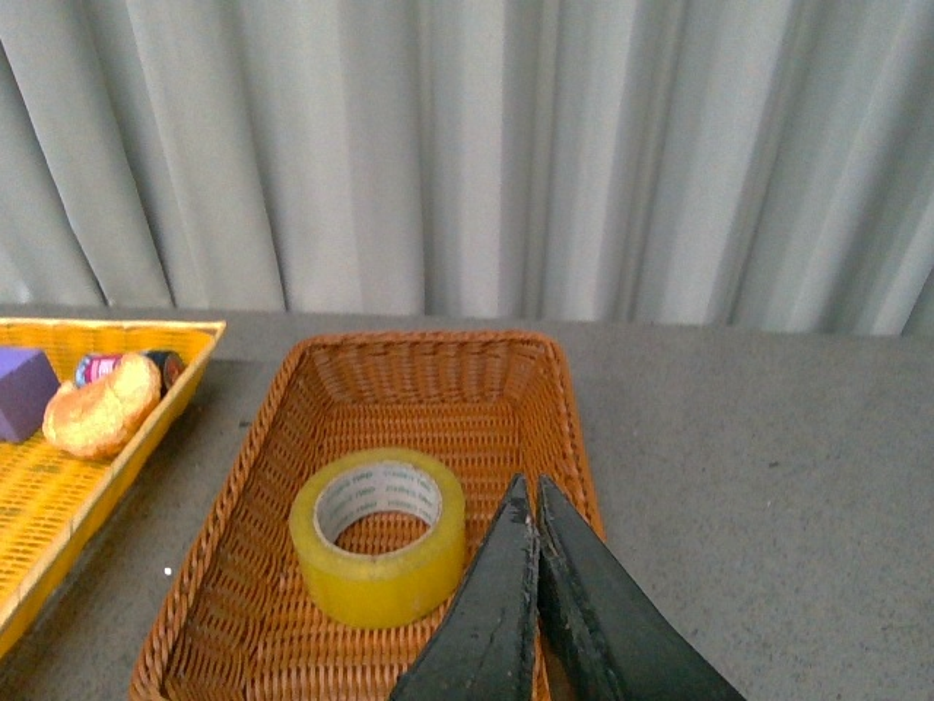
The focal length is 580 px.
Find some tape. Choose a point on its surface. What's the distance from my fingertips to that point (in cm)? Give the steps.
Where the fingertips would meet: at (513, 488), depth ≈ 10.0 cm
Tape: at (387, 590), depth ≈ 32.7 cm
Forward = object depth - fingertip depth = 32.7 - 10.0 = 22.7 cm
Right of the fingertips ≈ -5.3 cm
Down from the fingertips ≈ 10.9 cm
Straight-line distance = √(forward² + right² + down²) = √(22.7² + (-5.3)² + 10.9²) = 25.7 cm
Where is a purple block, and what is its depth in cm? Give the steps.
Pixel: (26, 376)
Edges: (29, 349), (29, 435)
Size in pixels = 435 - 349 = 86 px
Physical size ≈ 7.6 cm
Depth = focal length · physical size / size in pixels = 580 · 7.6 / 86 = 51.3 cm
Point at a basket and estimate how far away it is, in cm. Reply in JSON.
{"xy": [475, 400], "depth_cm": 54.1}
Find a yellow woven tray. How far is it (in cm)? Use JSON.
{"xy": [56, 495], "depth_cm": 45.3}
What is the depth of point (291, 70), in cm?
57.2
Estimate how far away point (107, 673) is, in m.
0.343
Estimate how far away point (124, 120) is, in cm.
61.5
